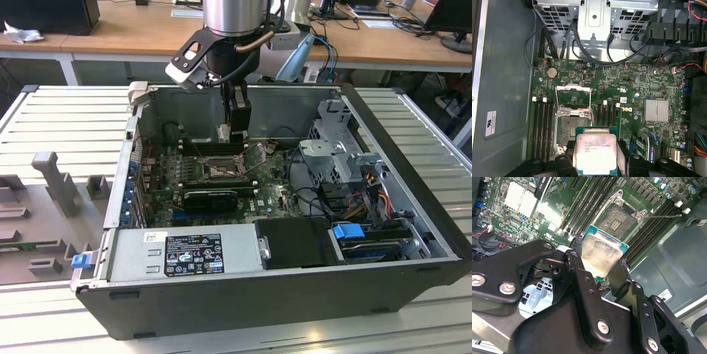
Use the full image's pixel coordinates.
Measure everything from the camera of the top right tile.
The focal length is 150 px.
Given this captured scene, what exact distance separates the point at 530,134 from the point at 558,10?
233 mm

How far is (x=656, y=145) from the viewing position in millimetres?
280

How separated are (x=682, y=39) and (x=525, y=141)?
0.326 metres

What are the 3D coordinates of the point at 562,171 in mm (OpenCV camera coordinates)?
(-16, 51, 90)

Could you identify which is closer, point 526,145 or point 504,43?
point 504,43

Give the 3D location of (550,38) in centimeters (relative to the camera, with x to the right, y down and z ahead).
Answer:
(-8.1, -10.8, 30.5)

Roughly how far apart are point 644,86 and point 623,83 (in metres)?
0.043

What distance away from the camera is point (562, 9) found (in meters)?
0.234

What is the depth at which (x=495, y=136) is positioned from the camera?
19.4cm

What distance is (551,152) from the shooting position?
28.6cm

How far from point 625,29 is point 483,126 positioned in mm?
280

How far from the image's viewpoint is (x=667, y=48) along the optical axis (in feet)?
0.919

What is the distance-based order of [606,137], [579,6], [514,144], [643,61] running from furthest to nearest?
[643,61] > [514,144] > [579,6] > [606,137]

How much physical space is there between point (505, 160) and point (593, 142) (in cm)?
16.0

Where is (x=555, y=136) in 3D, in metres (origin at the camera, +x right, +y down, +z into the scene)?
(-0.066, 0.091, 0.286)

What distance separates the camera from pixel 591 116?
0.283 meters

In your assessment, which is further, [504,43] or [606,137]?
[504,43]

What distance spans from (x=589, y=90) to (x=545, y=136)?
0.126 metres

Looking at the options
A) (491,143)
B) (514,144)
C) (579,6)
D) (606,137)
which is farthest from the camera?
(514,144)

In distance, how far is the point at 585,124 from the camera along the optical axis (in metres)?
0.285

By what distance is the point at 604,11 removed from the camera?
21.7cm

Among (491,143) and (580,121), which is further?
(580,121)

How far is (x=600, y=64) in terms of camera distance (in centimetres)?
27.7
